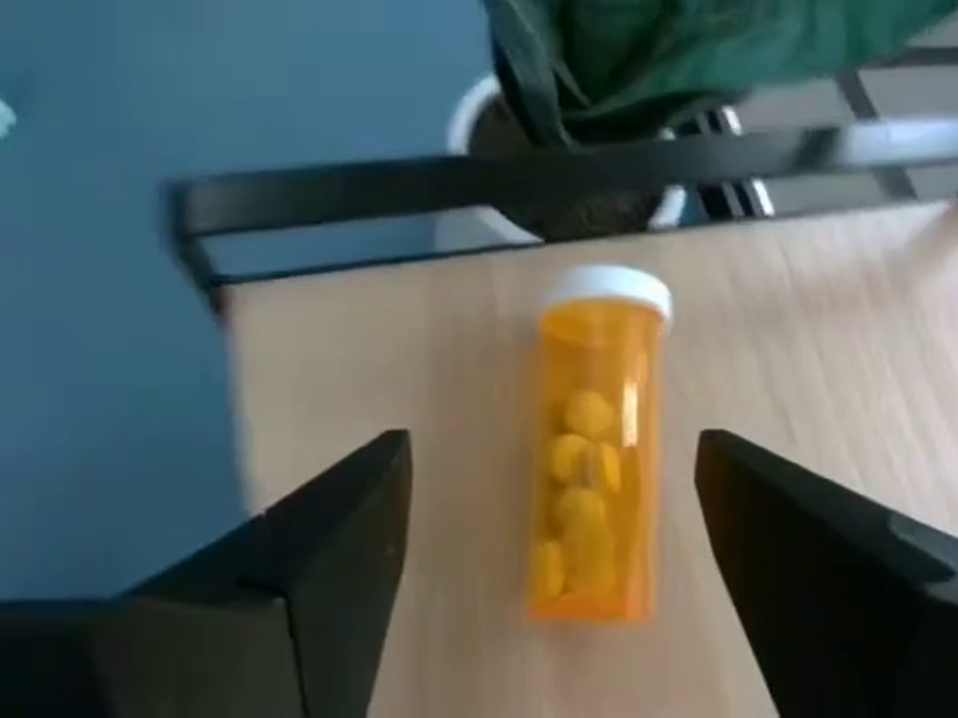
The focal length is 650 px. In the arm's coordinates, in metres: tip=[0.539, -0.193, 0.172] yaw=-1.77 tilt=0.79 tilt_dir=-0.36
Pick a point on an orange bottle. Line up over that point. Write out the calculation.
Orange bottle: pixel (589, 449)
Where the gripper would land: (558, 478)
Error right in the picture: about 0.006 m
Error up in the picture: about 0.005 m
Picture right, in the arm's axes = (cos(yaw), sin(yaw)) = (cos(-1.77), sin(-1.77)) = (-0.198, -0.980)
Picture up, in the arm's axes = (-sin(yaw), cos(yaw)) = (0.980, -0.198)
Move = error right * picture right + error up * picture up = 0.006 * (-0.198, -0.980) + 0.005 * (0.980, -0.198) = (0.004, -0.007) m
Target = tip + move = (0.539, -0.193) + (0.004, -0.007) = (0.543, -0.200) m
Length of the move = sqrt(0.004^2 + (-0.007)^2) = 0.008 m
Lined up before the move (within 0.02 m)? 0.008 < 0.02, so yes
